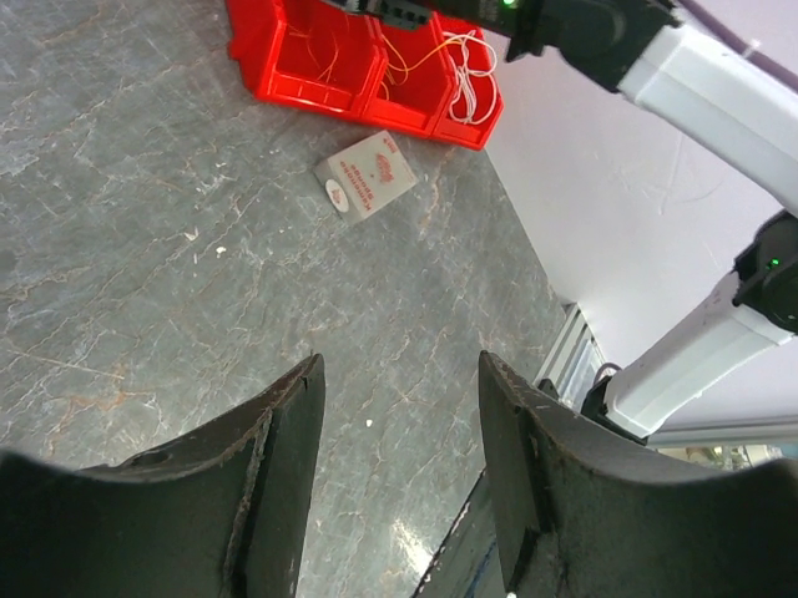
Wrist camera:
If the photo were rotated 360 degrees, which side would the red bin near column 267, row 64 end up on, left or right? left
Which side of the red bin near column 267, row 64 would you tap to send it away from the middle of the picture, left or right? right
